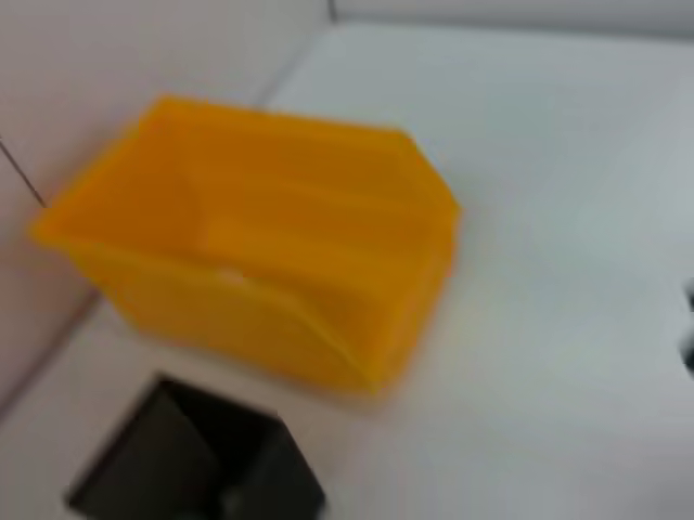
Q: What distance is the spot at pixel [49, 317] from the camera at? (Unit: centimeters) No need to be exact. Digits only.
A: 46
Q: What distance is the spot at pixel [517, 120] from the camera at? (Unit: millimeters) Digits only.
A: 573
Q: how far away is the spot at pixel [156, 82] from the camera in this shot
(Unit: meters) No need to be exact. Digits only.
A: 0.49
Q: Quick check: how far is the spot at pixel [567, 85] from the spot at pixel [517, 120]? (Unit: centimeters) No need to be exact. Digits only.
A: 6
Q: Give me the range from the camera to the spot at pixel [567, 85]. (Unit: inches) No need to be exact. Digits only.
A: 23
